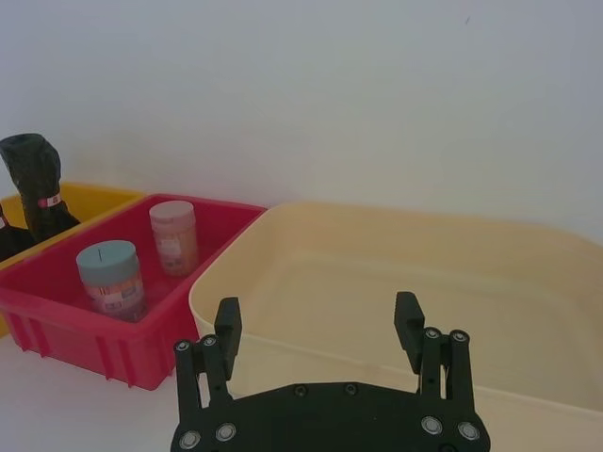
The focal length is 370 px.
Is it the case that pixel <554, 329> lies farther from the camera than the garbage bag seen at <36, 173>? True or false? False
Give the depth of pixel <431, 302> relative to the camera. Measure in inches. Roughly 15.8 inches
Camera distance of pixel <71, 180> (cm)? Roughly 56.9 centimeters
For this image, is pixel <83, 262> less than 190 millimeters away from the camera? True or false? False
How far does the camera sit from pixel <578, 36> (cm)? Roughly 32.1 centimeters
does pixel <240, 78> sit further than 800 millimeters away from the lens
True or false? False
